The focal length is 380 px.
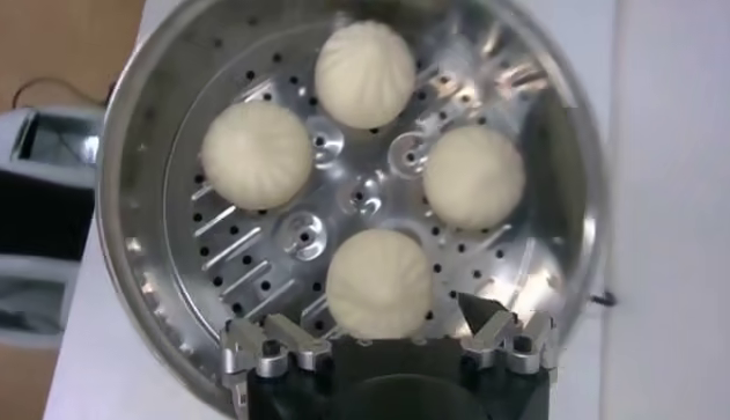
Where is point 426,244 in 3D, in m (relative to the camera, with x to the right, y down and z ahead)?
(0.045, 0.026, 0.282)

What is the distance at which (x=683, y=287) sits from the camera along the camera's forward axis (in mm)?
349

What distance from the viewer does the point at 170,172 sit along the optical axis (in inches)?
10.92

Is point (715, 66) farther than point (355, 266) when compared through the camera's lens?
Yes

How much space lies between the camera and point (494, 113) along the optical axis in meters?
0.286

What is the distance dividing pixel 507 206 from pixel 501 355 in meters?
0.135

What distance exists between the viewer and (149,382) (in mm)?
386

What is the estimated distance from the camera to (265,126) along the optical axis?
245mm

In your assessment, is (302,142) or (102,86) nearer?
(302,142)

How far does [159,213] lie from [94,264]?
0.666ft

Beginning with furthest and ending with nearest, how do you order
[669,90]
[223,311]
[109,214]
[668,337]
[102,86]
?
[102,86] → [669,90] → [668,337] → [223,311] → [109,214]

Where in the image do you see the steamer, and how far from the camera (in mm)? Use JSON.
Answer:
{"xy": [120, 204], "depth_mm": 211}

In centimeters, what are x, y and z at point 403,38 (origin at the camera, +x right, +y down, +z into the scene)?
(3.0, -13.5, 30.2)

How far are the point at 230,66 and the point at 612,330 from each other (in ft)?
1.559

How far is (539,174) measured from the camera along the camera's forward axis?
0.875 feet

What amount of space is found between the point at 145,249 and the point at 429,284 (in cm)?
18.5

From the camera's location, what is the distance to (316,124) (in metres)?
0.295

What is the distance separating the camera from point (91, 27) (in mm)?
1172

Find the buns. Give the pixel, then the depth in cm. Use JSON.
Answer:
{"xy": [378, 284], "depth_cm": 23.4}
